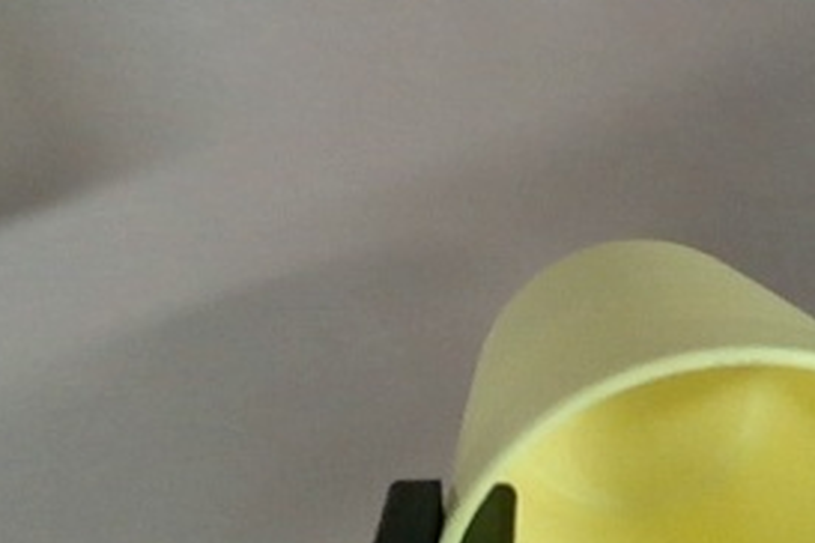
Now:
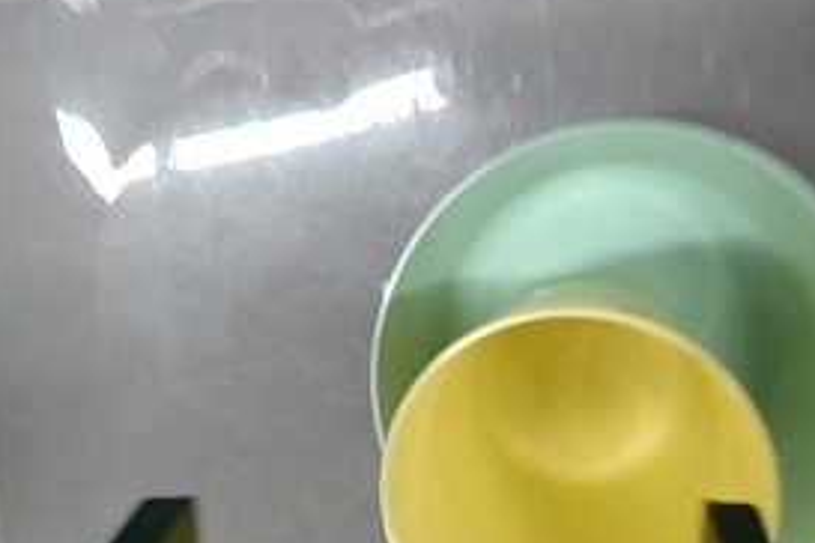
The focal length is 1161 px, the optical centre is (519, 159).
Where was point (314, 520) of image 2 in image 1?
out of view
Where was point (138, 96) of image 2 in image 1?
out of view
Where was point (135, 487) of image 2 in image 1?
out of view
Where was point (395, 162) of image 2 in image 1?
out of view
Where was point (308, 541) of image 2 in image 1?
out of view
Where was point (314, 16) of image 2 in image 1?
out of view
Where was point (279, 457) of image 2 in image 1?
out of view
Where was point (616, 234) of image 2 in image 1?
out of view
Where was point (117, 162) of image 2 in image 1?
out of view
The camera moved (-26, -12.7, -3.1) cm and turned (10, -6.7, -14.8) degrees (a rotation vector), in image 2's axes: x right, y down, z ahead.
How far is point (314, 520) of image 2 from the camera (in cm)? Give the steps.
In image 1: out of view, so can't triangulate
Depth ~ 32.1 cm
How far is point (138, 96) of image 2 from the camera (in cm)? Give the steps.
In image 1: out of view, so can't triangulate
Depth ~ 31.4 cm
